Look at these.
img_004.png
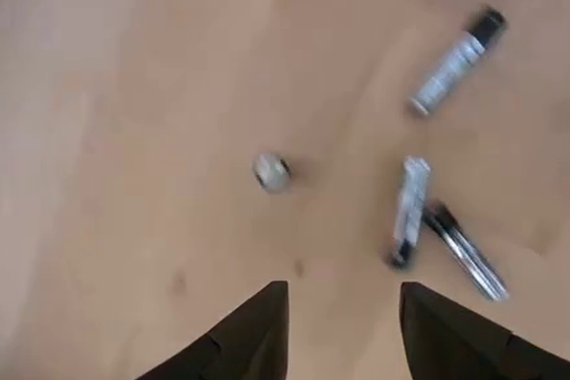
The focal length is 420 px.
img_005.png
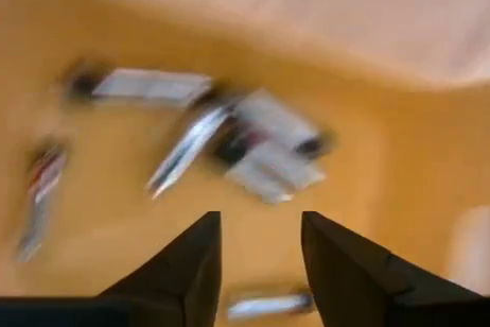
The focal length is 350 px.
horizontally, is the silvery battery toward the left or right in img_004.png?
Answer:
right
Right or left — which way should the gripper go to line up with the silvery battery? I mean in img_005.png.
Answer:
left
